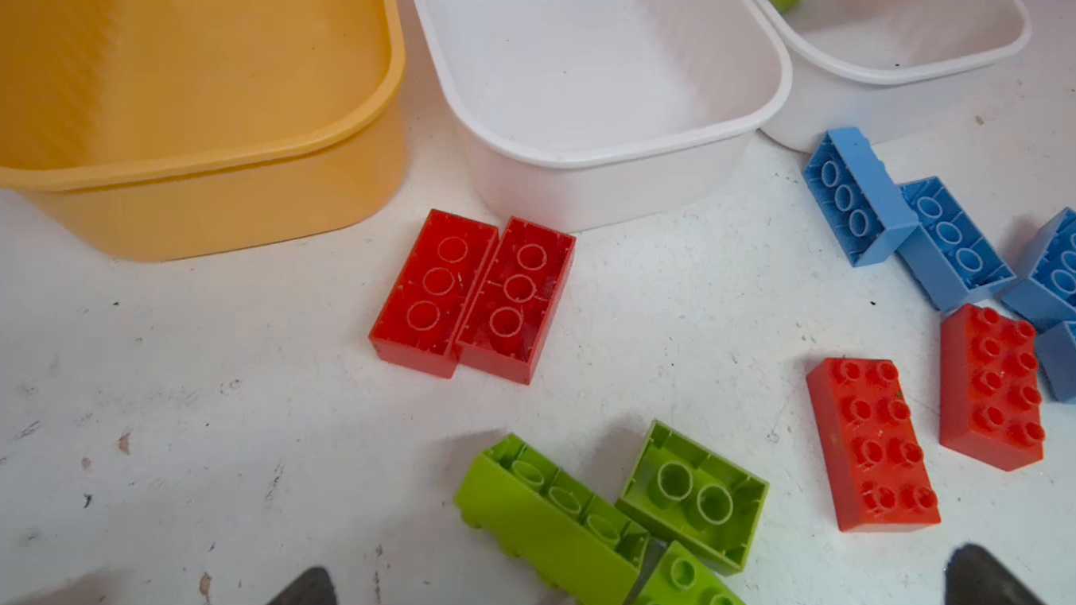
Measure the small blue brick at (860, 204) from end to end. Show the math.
Real size ≈ 6.9 cm
Edge pixels: (821, 143), (892, 253)
Apparent size = √((892 - 821)² + (253 - 143)²) = 131 px
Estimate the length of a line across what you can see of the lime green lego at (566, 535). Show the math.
Real size ≈ 6.3 cm
Edge pixels: (471, 468), (634, 584)
Apparent size = √((634 - 471)² + (584 - 468)²) = 200 px
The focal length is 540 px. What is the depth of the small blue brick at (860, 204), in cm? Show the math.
Distance = focal length · real size / apparent size = 540 · 6.9 / 131 = 28.4 cm
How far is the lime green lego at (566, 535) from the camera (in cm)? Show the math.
Distance = focal length · real size / apparent size = 540 · 6.3 / 200 = 17.0 cm
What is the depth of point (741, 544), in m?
0.190
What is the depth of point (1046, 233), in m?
0.291
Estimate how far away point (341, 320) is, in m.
0.235
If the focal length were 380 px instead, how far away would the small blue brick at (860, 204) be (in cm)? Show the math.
Distance = focal length · real size / apparent size = 380 · 6.9 / 131 = 20.0 cm
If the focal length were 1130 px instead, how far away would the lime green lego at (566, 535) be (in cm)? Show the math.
Distance = focal length · real size / apparent size = 1130 · 6.3 / 200 = 35.6 cm
